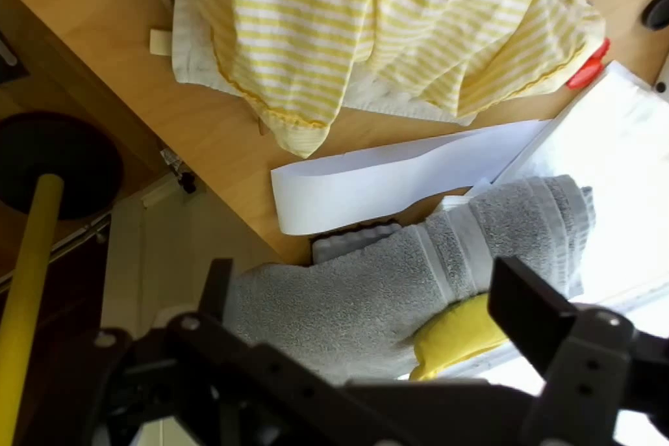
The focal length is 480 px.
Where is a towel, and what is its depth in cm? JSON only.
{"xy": [306, 42], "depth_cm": 28.0}
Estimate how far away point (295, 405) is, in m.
0.08
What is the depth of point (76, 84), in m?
1.15
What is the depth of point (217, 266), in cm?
14.9
